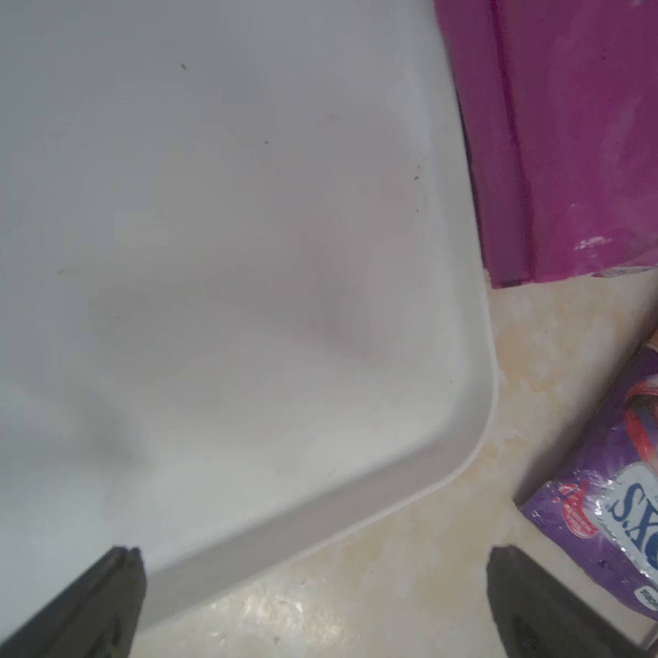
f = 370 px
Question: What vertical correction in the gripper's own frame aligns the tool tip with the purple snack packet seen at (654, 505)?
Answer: Down by 5.3 centimeters.

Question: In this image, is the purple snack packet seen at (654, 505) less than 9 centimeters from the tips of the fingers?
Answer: No.

